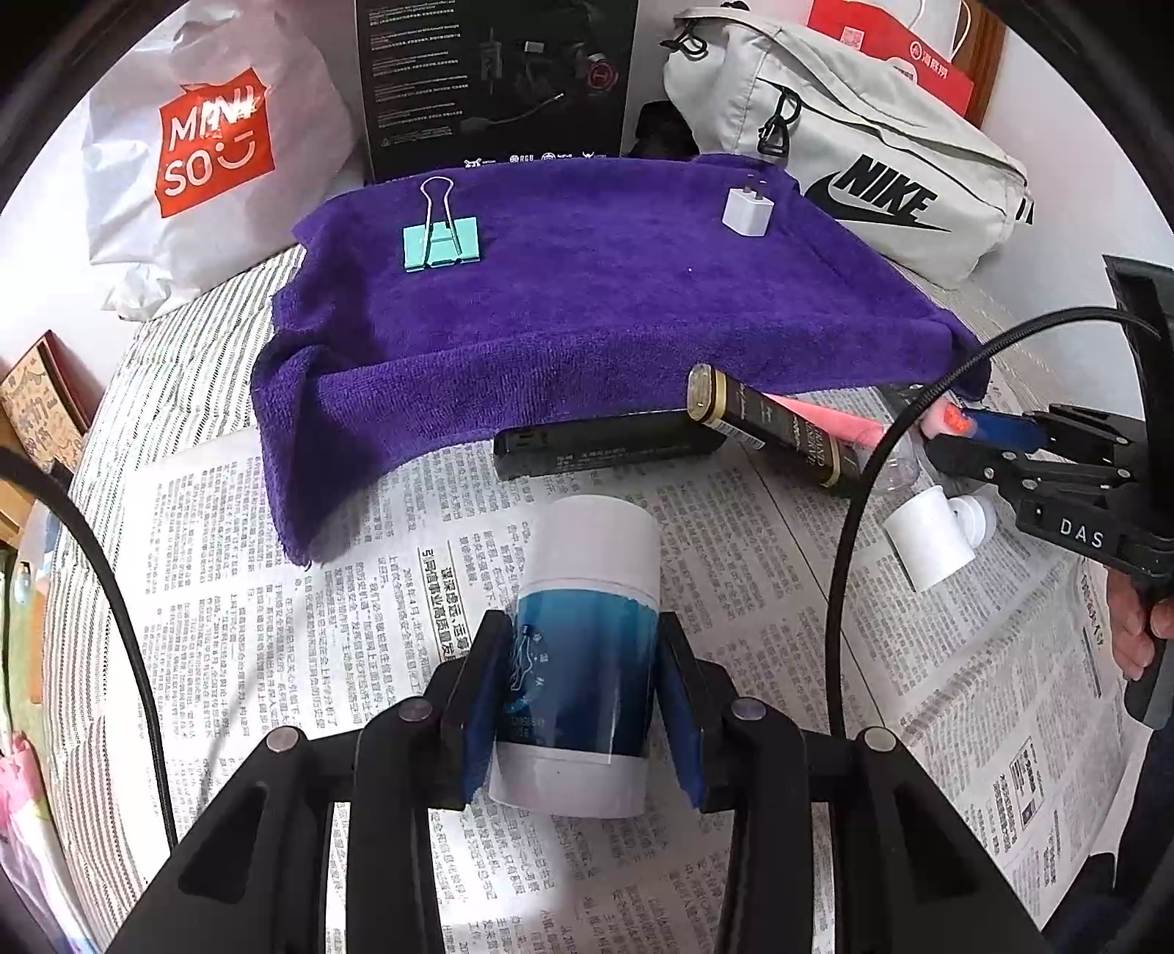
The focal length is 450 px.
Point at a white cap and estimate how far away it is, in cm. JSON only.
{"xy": [588, 541], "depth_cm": 10.1}
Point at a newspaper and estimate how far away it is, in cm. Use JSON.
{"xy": [254, 667], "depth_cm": 11.0}
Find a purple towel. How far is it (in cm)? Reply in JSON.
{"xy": [609, 279], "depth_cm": 20.8}
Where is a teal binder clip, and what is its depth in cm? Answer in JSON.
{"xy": [446, 243], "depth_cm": 20.5}
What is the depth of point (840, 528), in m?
0.148
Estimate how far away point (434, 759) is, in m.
0.067
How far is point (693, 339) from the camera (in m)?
0.144
